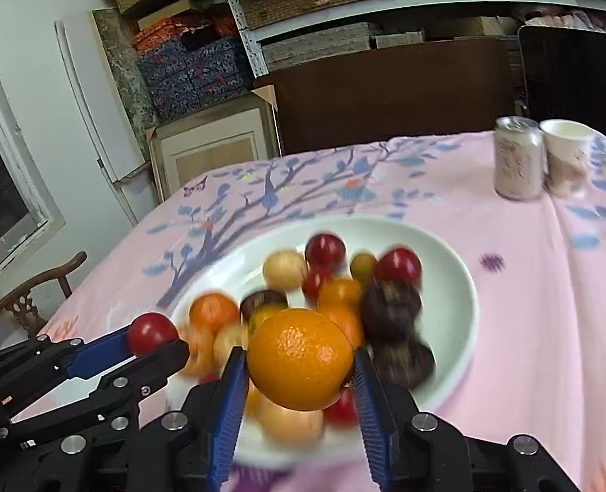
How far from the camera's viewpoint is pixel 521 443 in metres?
0.059

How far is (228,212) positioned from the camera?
52.8cm

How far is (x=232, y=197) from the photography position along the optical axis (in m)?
0.567

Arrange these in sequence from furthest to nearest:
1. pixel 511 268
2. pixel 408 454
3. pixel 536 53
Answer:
pixel 536 53, pixel 511 268, pixel 408 454

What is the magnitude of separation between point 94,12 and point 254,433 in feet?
5.669

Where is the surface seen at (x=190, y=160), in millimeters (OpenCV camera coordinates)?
(-471, -366, 1378)

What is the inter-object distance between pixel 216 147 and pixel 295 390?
1331mm

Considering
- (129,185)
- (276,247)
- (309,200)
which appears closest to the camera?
(276,247)

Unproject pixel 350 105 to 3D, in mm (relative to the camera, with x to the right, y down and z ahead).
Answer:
(160, -479, 1106)

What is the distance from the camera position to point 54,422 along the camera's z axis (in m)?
0.094

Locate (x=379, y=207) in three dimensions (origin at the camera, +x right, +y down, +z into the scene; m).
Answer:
(0.096, -0.048, 0.422)

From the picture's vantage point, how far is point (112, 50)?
4.014 feet

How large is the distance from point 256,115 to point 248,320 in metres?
1.076

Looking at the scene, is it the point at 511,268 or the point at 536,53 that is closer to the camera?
the point at 511,268

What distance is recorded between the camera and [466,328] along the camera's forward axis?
205mm

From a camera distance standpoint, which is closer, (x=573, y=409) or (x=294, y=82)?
(x=573, y=409)

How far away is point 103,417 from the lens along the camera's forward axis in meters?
0.106

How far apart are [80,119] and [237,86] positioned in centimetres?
68.4

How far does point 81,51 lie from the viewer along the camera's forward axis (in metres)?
1.080

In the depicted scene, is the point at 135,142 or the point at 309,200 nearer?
the point at 309,200

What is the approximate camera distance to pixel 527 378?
0.188 metres

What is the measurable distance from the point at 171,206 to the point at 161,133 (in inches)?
36.82

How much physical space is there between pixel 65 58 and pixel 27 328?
1.078 meters
